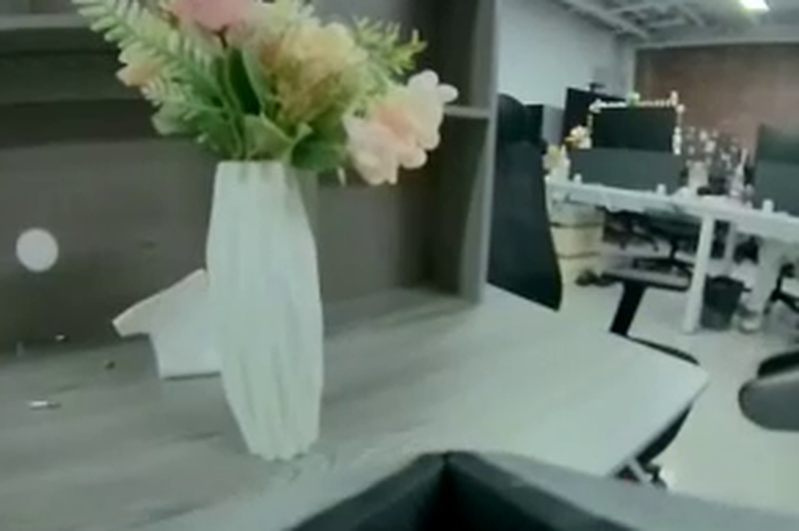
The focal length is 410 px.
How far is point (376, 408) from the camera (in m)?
0.345
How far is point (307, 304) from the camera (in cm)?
25.9
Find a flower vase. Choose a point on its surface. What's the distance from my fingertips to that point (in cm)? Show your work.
Where the fingertips would meet: at (459, 440), depth ≈ 11.0 cm
Flower vase: at (263, 339), depth ≈ 24.4 cm
Forward = object depth − fingertip depth = 24.4 − 11.0 = 13.4 cm
Right of the fingertips ≈ -11.2 cm
Down from the fingertips ≈ 0.3 cm
Total distance = √(forward² + right² + down²) = √(13.4² + (-11.2)² + 0.3²) = 17.5 cm
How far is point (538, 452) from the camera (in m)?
0.293
